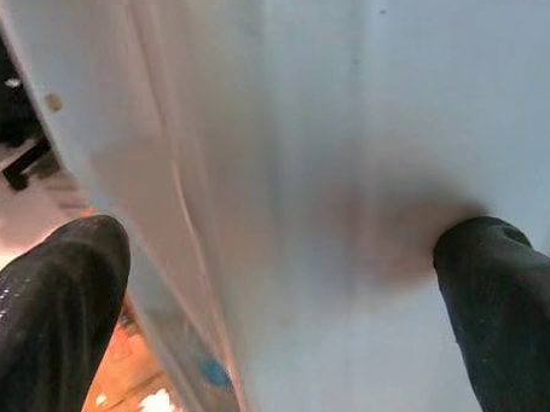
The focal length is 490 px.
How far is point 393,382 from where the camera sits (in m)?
0.137

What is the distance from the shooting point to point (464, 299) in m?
0.086

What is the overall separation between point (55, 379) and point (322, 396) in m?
0.090

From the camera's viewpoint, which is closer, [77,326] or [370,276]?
[77,326]

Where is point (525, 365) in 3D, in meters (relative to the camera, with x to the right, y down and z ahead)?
(0.036, 0.023, 0.072)

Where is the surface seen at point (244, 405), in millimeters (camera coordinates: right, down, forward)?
(-9, 61, 148)

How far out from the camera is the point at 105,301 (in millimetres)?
83

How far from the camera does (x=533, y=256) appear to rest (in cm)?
7.8

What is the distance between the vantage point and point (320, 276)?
0.341ft

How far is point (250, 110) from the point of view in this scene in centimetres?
7.9

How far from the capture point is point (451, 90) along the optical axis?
3.28 inches

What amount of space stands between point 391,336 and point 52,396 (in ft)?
0.267

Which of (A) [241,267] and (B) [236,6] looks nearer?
(B) [236,6]

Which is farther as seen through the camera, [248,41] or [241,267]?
[241,267]

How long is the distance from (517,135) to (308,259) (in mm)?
45

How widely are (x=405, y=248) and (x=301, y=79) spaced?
1.74 inches

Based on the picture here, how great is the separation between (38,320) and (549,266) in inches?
2.87

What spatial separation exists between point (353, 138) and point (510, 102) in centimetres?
2.9

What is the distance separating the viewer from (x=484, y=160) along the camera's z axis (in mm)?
94

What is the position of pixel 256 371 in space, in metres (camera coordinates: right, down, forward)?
(-0.005, 0.043, 0.127)

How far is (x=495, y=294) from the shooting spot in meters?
0.077
